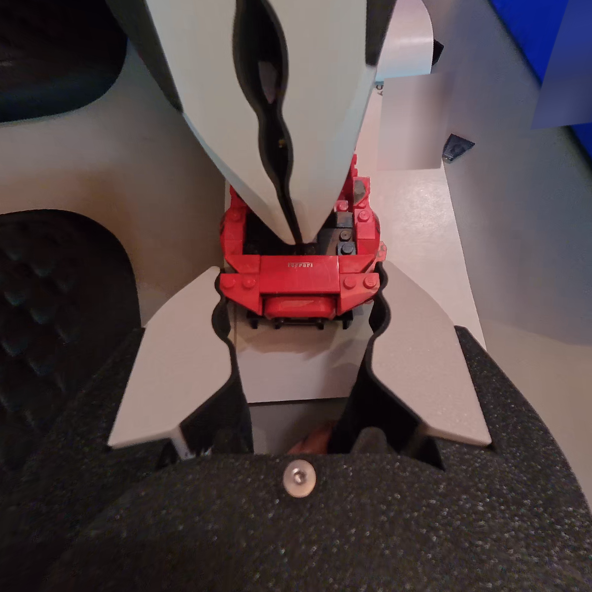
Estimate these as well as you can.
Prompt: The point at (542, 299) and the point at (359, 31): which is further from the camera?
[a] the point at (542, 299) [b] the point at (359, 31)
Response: [a] the point at (542, 299)

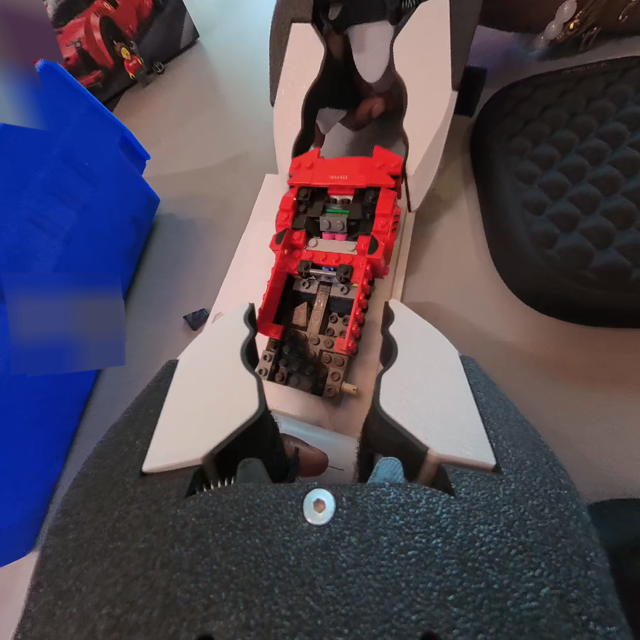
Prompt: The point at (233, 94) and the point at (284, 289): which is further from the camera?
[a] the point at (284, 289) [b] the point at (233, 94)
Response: [b] the point at (233, 94)

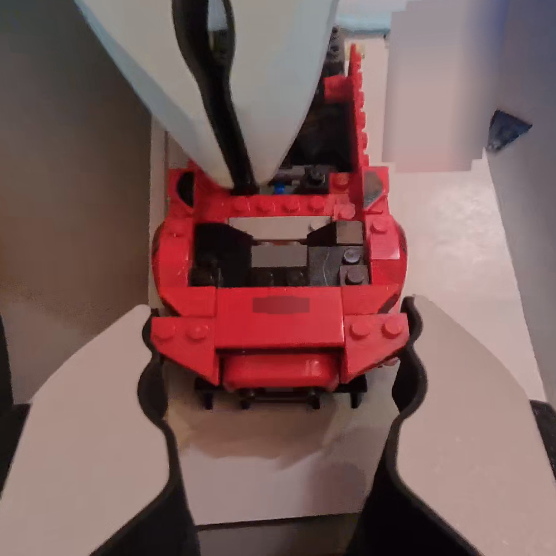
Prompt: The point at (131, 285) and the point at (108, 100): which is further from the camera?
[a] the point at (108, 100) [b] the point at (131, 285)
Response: [a] the point at (108, 100)

